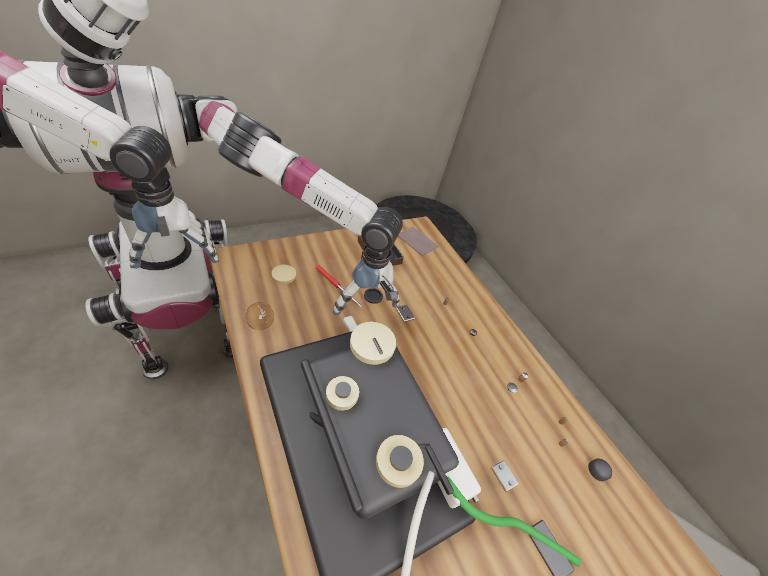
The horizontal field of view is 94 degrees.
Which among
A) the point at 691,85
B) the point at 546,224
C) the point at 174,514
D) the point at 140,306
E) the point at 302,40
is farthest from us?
the point at 546,224

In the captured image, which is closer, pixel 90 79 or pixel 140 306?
pixel 90 79

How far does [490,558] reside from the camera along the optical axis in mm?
662

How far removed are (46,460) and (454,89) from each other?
105.23 inches

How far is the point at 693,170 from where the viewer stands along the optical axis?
1377 mm

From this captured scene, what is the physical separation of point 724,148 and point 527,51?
3.521 feet

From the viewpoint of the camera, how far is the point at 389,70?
77.99 inches

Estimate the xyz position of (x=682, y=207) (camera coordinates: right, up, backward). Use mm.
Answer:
(1196, 323, -1433)

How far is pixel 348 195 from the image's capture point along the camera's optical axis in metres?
0.698

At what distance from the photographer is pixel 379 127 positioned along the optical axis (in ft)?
7.252

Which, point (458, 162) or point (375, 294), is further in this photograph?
point (458, 162)

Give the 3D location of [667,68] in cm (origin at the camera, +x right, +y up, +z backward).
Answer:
(109.6, 84.9, -138.2)

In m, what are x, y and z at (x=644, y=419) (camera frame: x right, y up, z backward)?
(1.275, -0.644, -1.750)

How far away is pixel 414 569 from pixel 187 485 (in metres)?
1.052

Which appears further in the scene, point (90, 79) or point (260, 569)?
point (260, 569)

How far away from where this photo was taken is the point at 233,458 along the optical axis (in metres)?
1.394

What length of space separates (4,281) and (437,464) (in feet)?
7.330

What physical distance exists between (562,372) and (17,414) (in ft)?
8.067

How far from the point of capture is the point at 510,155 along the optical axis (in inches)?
84.08

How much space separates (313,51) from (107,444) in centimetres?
192.6

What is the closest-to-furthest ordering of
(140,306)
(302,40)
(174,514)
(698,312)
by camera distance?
(140,306) → (174,514) → (698,312) → (302,40)

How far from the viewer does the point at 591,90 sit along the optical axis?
1648 millimetres

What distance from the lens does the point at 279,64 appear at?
1728 mm
